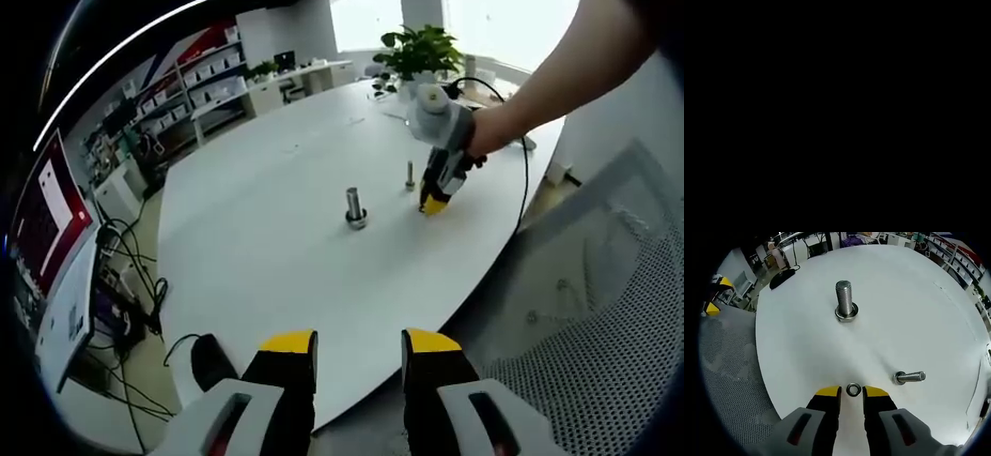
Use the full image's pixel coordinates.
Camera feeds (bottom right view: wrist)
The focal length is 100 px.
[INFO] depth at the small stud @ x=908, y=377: 8.8cm
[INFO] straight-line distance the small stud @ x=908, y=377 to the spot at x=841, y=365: 8.9cm
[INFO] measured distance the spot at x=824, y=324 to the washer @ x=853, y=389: 11.2cm
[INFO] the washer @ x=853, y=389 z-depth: 12.2cm
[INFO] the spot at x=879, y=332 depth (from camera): 14.9cm
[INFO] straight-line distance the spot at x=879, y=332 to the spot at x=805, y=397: 15.1cm
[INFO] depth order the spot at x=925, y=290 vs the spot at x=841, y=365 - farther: the spot at x=925, y=290
